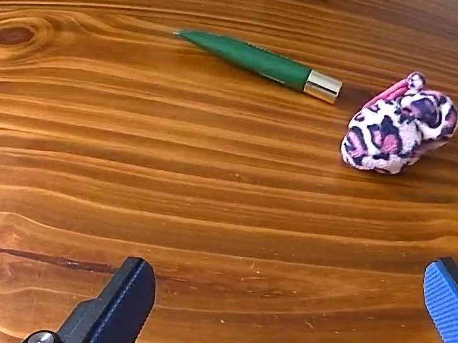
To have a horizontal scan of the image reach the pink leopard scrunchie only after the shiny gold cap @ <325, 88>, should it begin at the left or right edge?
Left.
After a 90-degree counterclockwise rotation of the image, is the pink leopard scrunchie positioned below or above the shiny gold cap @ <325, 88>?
Above.
